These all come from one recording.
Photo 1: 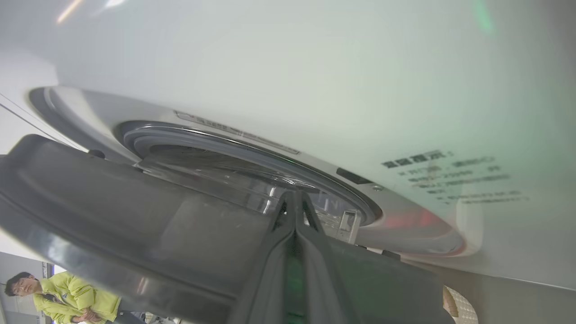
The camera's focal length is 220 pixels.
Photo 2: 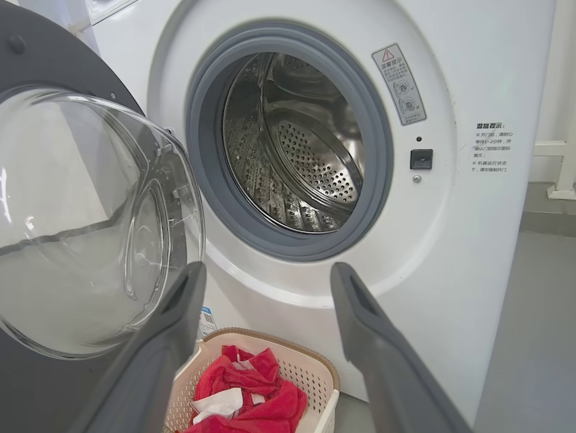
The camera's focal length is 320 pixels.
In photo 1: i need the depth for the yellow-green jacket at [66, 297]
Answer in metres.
1.32 metres.
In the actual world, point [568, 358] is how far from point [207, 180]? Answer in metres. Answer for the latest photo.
0.72 metres.
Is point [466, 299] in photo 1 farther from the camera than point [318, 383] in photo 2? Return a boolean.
False
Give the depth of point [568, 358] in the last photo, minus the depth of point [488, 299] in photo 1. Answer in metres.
0.23 metres.
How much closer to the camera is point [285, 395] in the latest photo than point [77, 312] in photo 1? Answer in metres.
0.79 metres.
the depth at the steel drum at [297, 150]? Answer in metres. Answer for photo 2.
0.74 metres.
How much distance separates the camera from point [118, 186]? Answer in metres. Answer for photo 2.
0.31 metres.
